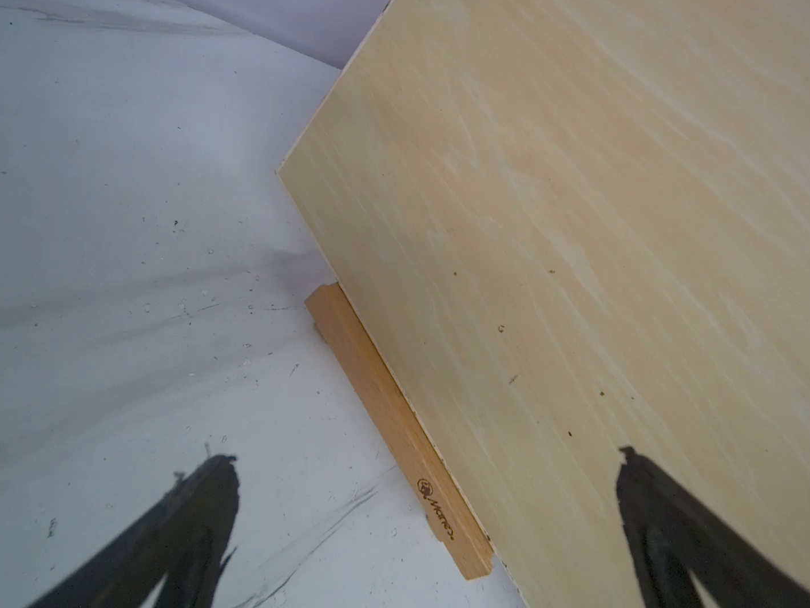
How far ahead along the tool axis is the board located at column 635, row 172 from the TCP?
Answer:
Approx. 0.103 m.
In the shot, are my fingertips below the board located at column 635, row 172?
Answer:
Yes.
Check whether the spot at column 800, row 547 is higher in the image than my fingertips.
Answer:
No.
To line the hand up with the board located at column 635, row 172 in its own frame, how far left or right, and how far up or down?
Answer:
Right: 0.087 m, then up: 0.044 m.
